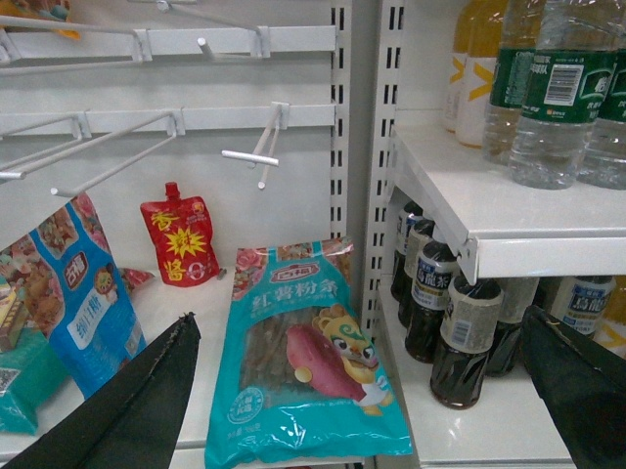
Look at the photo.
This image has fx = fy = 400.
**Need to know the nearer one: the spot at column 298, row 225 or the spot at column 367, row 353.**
The spot at column 367, row 353.

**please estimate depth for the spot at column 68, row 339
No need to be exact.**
~36 centimeters.

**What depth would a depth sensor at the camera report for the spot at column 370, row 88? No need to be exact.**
~60 centimeters.

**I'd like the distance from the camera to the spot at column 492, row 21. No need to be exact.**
~42 centimeters.

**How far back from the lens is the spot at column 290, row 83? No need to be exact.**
~56 centimeters.

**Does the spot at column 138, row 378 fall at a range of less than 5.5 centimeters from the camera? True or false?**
False.

